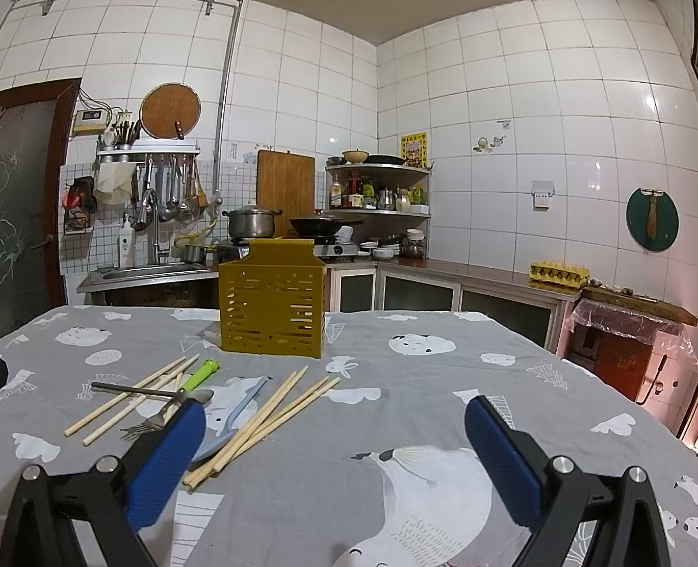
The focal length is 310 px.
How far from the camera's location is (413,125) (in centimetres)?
218.7

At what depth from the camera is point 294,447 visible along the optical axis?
0.788 feet

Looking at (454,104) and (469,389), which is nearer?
(469,389)

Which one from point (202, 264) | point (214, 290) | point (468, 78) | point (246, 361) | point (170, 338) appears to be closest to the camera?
point (246, 361)

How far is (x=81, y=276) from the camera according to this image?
123.2 centimetres

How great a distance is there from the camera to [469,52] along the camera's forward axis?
1.698 m

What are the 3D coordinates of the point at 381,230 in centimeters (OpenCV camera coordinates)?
(24.8, -41.2, 239.8)

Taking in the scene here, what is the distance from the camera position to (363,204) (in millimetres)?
2146

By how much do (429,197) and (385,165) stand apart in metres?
0.399

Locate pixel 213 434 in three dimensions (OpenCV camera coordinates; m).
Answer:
(-0.122, 0.135, 0.242)

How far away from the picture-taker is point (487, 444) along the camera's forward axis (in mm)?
83

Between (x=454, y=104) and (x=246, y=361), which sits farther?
(x=454, y=104)

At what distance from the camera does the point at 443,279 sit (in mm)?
1496

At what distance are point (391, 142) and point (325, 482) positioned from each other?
100.83 inches

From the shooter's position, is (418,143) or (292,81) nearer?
(292,81)

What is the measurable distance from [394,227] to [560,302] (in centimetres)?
146.2

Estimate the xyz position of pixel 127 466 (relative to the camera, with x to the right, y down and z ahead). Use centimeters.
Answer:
(-5.8, 4.7, 5.6)

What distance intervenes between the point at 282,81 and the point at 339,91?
508mm

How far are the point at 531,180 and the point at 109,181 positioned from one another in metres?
2.284

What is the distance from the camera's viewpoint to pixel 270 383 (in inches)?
13.82

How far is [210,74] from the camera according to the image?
1505mm

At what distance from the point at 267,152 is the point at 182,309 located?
154.4 cm

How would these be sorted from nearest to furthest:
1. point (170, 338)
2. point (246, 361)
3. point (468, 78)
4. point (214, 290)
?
1. point (246, 361)
2. point (170, 338)
3. point (214, 290)
4. point (468, 78)
